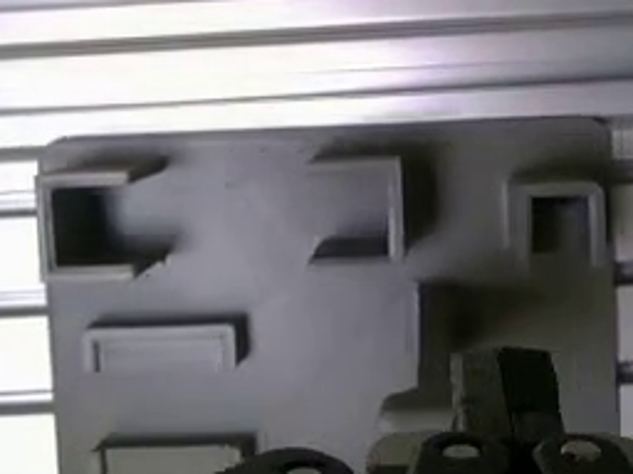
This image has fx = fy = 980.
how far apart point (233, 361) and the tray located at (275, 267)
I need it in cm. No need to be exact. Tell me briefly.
approx 4 centimetres
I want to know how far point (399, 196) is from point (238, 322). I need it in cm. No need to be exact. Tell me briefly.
Around 9 centimetres, point to point.
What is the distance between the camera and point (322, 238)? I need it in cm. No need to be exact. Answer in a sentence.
I'd estimate 37 centimetres.
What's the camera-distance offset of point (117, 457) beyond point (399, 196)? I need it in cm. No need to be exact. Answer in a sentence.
That's about 6 centimetres.
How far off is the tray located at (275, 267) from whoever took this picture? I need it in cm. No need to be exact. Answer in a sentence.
The depth is 38 centimetres.
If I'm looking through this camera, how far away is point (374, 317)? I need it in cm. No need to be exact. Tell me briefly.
38 centimetres.
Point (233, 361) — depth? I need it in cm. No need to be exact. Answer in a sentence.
It's about 38 centimetres away.
